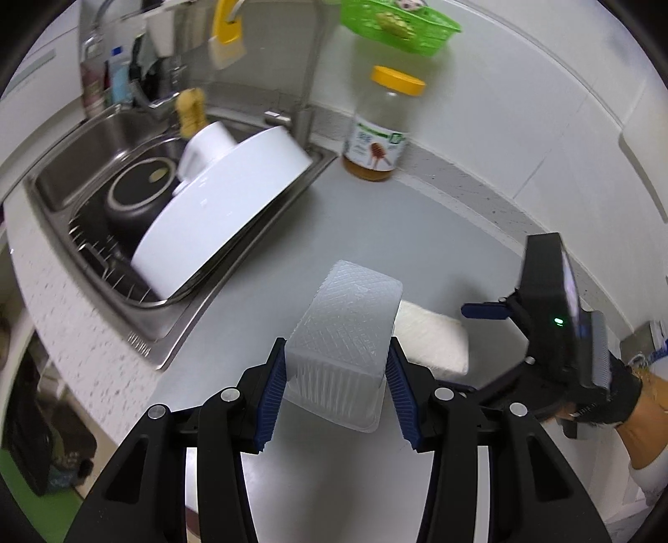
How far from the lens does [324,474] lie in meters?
0.172

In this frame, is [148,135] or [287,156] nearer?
[287,156]

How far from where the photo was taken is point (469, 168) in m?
0.366

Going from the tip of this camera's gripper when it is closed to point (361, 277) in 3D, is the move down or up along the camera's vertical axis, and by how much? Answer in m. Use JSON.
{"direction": "up", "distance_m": 0.037}

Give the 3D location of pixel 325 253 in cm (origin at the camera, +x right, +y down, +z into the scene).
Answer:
(-1.3, -3.3, 28.8)

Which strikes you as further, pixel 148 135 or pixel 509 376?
pixel 148 135

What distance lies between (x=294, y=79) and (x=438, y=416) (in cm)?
51.4

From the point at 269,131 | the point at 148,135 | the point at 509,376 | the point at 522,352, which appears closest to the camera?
the point at 509,376

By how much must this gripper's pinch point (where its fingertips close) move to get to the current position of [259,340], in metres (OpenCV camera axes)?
(-0.070, 0.018, 0.091)

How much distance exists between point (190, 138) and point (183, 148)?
1.10 inches

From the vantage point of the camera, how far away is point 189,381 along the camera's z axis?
0.186 metres

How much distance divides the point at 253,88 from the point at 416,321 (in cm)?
51.6

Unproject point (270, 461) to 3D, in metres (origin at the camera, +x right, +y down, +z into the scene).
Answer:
(-0.055, 0.148, 0.169)

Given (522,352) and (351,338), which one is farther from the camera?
(522,352)

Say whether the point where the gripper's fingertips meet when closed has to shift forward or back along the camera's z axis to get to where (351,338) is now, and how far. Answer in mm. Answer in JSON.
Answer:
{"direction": "back", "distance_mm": 23}

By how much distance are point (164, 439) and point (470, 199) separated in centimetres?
49.1

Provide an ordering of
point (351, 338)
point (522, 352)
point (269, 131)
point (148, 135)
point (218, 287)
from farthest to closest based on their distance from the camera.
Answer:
point (148, 135), point (522, 352), point (218, 287), point (269, 131), point (351, 338)

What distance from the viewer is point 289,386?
11.7cm

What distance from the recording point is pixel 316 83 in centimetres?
35.3

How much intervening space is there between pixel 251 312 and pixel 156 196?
22.3 cm

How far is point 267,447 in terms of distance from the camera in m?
0.175

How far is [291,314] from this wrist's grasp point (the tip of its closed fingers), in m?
0.120

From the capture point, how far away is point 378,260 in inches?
11.79

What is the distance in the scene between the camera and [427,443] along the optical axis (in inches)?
2.37

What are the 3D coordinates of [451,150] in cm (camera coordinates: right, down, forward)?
(19.1, -22.1, 35.7)

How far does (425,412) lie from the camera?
6.8cm

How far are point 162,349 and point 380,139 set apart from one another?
35.4cm
